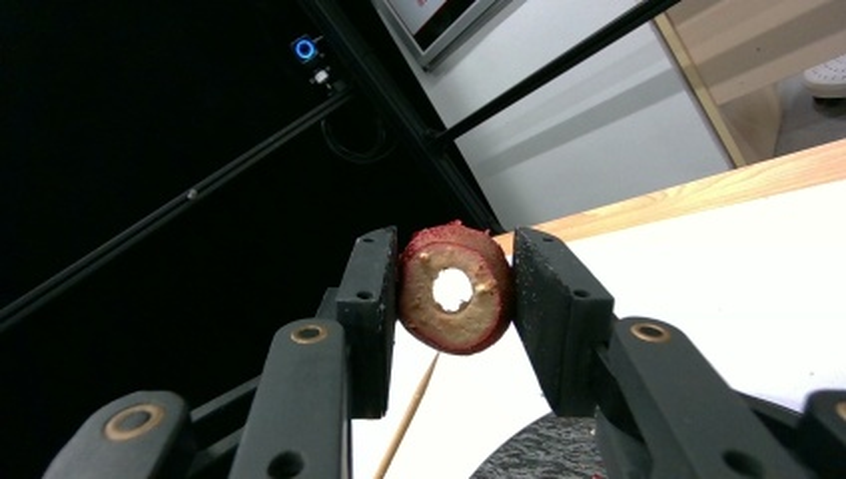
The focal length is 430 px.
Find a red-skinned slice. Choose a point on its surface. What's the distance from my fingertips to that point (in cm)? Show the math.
Where the fingertips would meet: at (456, 272), depth ≈ 11.2 cm
Red-skinned slice: at (447, 246), depth ≈ 9.9 cm
Forward = object depth - fingertip depth = 9.9 - 11.2 = -1.3 cm
Right of the fingertips ≈ -0.3 cm
Down from the fingertips ≈ -0.7 cm
Distance = sqrt(forward^2 + right^2 + down^2) = sqrt((-1.3)^2 + (-0.3)^2 + (-0.7)^2) = 1.5 cm
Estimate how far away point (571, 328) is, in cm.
7.4
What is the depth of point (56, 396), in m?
0.974
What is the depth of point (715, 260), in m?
0.295
